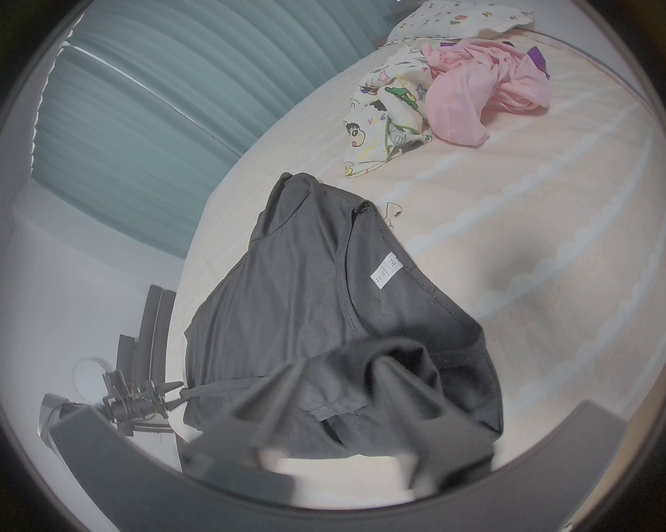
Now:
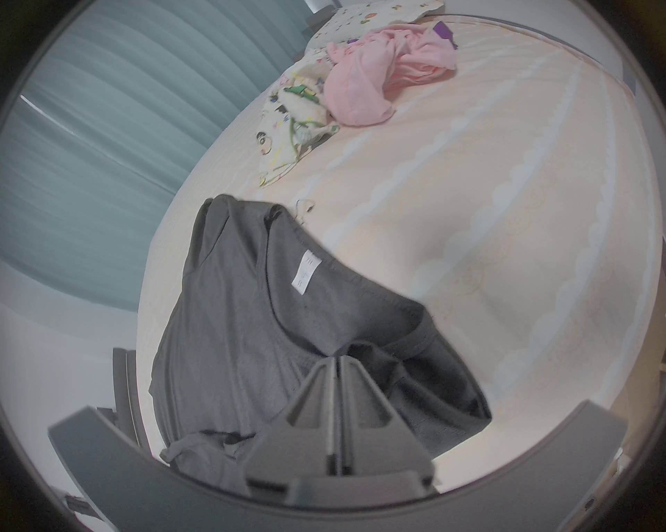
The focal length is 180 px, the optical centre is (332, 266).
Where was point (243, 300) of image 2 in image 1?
[316, 278]
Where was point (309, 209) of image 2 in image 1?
[397, 213]
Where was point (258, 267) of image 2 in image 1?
[338, 253]
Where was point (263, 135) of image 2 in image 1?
[356, 127]
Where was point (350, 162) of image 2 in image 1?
[441, 179]
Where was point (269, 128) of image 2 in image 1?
[363, 122]
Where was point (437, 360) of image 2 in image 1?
[479, 370]
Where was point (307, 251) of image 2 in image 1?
[391, 253]
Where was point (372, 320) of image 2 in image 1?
[437, 326]
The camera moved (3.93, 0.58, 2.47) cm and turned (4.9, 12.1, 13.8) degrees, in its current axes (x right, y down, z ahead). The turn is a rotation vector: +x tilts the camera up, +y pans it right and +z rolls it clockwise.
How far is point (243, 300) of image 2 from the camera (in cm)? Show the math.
Same point in image 1: (316, 278)
Lens distortion: too large to triangulate
Depth ~ 18.0 cm
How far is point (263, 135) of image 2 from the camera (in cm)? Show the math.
Same point in image 1: (356, 127)
Lens distortion: too large to triangulate
Depth ~ 21.6 cm
